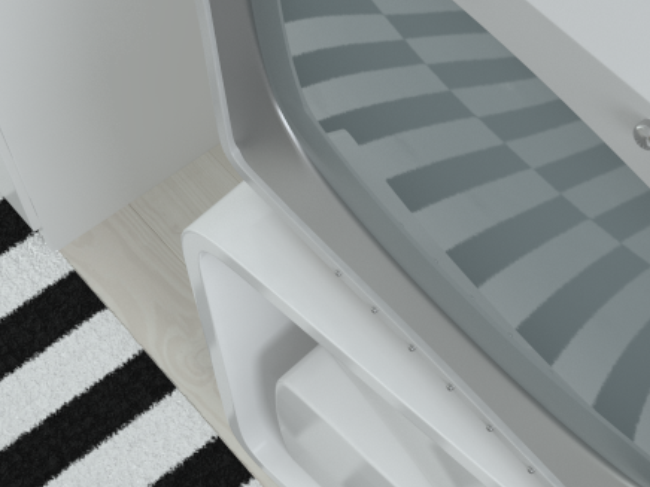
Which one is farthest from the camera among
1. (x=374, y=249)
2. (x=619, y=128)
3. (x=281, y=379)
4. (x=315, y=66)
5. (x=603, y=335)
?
(x=281, y=379)

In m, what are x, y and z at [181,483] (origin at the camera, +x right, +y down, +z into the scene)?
(-0.14, 0.24, 1.29)

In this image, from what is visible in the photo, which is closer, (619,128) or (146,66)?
(619,128)

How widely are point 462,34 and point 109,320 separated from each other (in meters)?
0.89

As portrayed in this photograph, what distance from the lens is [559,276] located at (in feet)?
2.00

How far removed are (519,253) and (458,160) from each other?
0.05 m

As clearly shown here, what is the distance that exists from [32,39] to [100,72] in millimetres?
103

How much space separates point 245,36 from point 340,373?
1.19 feet

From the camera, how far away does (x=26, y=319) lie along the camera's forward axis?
1.40 metres

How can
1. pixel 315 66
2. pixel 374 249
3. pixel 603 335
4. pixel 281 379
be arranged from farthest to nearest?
pixel 281 379, pixel 374 249, pixel 315 66, pixel 603 335

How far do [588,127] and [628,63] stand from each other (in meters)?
0.07

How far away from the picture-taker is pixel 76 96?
1.30 metres

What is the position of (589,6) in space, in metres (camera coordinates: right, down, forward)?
(0.09, -0.08, 0.48)

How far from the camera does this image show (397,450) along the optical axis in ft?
3.33

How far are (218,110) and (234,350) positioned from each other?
0.94 feet

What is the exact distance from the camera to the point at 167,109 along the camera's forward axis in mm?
1410

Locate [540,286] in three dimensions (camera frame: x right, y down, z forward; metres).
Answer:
(0.10, 0.02, 0.63)

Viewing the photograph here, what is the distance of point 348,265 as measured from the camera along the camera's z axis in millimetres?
817

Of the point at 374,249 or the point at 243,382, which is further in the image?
the point at 243,382

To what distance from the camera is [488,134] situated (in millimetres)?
592

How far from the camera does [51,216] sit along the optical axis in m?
1.40

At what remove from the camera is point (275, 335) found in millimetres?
1103

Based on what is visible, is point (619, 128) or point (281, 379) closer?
point (619, 128)
